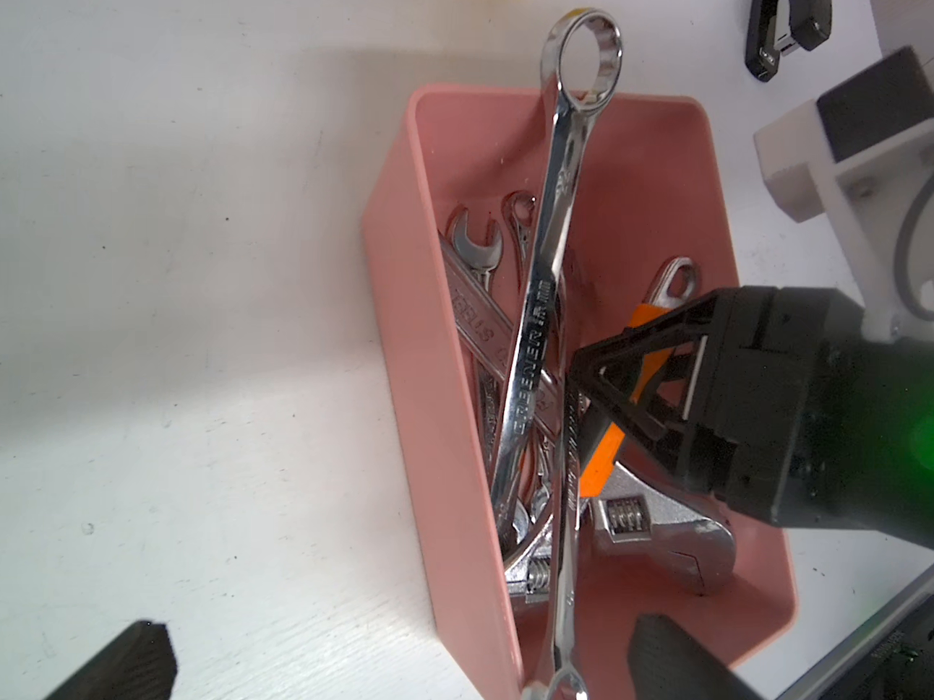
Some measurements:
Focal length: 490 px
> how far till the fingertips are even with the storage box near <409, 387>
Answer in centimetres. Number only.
12.6
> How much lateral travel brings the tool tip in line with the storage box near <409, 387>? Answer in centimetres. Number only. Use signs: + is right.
+0.1
